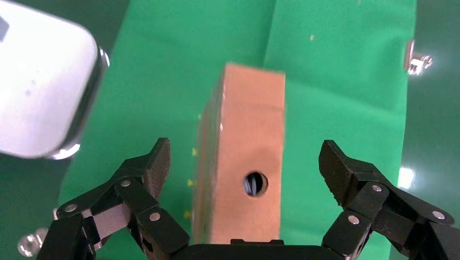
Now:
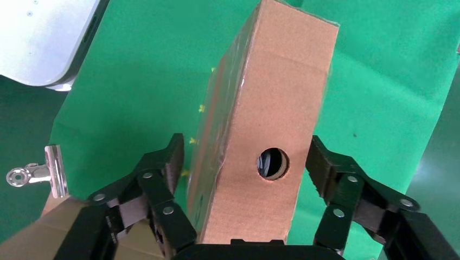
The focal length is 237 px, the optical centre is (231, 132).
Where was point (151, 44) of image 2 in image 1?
[144, 103]
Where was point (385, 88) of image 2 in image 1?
[351, 107]
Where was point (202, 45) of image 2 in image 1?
[187, 97]
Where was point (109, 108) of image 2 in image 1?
[112, 164]
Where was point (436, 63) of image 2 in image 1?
[388, 80]
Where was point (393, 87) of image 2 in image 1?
[358, 105]
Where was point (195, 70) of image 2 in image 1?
[184, 119]
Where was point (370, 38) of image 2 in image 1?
[327, 69]
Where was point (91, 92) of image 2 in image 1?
[95, 152]
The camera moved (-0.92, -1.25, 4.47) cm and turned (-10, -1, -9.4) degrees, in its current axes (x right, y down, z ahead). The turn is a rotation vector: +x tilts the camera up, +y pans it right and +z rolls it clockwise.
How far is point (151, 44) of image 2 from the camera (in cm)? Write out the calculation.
Match in image 1: (144, 103)
Lens distortion: small
Without the rotation = (144, 103) rotated by (10, 1, 9.4) degrees = (155, 46)
Parallax in x = 155 - 151 = 4 px, too small to triangulate
Estimated depth ≈ 36.0 cm
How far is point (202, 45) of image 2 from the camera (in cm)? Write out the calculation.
Match in image 1: (187, 97)
Lens distortion: small
Without the rotation = (187, 97) rotated by (10, 1, 9.4) degrees = (199, 47)
Parallax in x = 199 - 202 = -3 px, too small to triangulate
Estimated depth ≈ 36.8 cm
